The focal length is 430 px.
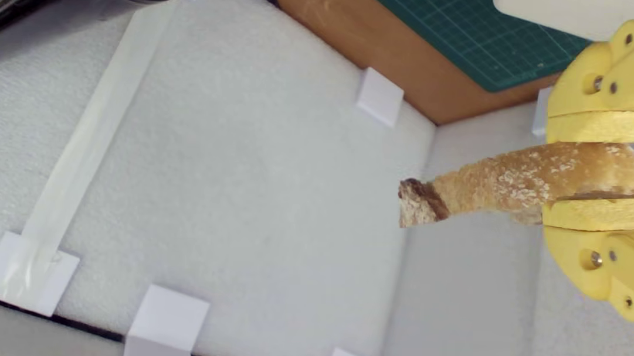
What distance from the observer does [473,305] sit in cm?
57.7

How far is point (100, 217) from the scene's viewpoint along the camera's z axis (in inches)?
19.13

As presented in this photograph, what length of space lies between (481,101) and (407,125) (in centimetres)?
12.2

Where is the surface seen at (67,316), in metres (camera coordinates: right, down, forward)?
(-0.262, 0.145, 0.460)

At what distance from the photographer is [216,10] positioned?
583 millimetres

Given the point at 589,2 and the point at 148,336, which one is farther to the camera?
the point at 148,336

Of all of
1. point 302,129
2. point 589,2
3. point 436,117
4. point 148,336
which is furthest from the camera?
point 436,117

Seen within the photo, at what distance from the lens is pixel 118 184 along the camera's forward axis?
0.498 metres

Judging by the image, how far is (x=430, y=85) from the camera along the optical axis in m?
0.694

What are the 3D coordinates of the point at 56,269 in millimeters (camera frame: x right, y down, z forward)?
(-273, 95, 458)

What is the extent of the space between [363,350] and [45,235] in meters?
0.444

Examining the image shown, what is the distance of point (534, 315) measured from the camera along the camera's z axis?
1.673 ft

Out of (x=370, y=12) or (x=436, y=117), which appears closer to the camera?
(x=370, y=12)

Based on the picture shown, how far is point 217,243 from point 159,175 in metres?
0.110

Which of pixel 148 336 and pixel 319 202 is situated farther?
pixel 319 202

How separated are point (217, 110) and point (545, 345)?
472 millimetres

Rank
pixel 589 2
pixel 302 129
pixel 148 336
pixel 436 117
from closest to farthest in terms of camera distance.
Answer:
pixel 589 2
pixel 148 336
pixel 302 129
pixel 436 117

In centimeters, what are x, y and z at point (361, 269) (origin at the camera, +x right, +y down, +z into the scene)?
(6.7, 13.8, 66.5)

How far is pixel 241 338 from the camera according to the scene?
1.810 ft

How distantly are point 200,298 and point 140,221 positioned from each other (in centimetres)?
11.7

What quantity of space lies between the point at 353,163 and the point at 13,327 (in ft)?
1.524

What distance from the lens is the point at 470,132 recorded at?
0.723 meters

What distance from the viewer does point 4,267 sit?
17.16 inches
